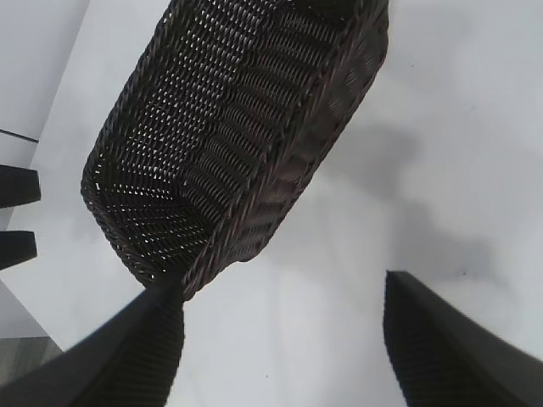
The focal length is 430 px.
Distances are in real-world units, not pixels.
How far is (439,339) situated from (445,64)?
11.50 inches

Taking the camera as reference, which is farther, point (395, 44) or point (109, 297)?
point (109, 297)

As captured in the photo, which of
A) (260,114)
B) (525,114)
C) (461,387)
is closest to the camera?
(461,387)

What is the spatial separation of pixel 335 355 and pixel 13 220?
1.835ft

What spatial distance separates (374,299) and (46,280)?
45.2 centimetres

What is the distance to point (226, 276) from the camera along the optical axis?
403mm

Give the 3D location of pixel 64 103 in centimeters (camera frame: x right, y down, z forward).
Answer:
(-32.0, -13.9, 66.8)

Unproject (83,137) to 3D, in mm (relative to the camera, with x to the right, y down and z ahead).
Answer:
(-266, -79, 610)

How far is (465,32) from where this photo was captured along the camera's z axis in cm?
33.0

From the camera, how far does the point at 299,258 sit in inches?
14.33

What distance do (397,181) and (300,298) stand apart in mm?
121

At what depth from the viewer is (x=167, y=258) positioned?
347 millimetres

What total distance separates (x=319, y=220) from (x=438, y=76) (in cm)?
14.4

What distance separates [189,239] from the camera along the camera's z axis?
0.383 meters

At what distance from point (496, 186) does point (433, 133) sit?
59mm

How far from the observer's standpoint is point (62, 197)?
1.977ft

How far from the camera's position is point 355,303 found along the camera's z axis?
0.326m

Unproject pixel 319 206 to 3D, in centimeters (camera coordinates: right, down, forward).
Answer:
(3.8, 1.0, 36.6)

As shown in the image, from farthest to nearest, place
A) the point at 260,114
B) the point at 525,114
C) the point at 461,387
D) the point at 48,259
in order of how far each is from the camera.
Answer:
the point at 48,259 > the point at 260,114 > the point at 525,114 > the point at 461,387

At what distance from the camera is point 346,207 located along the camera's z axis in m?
0.351

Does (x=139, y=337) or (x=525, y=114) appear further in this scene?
(x=525, y=114)

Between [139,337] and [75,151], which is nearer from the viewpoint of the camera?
[139,337]

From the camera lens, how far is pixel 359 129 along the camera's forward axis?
36.3 cm
